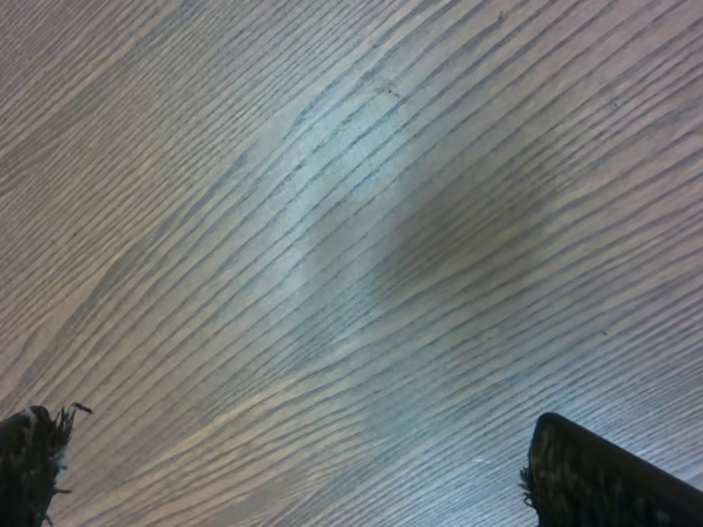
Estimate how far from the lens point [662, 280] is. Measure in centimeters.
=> 25.9 centimeters.
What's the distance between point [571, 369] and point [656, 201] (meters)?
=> Roughly 0.097 meters in a straight line.
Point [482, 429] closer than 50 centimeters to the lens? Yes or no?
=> yes
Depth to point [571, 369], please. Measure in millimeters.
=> That's 271 millimeters.
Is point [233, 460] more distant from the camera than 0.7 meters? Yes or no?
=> no
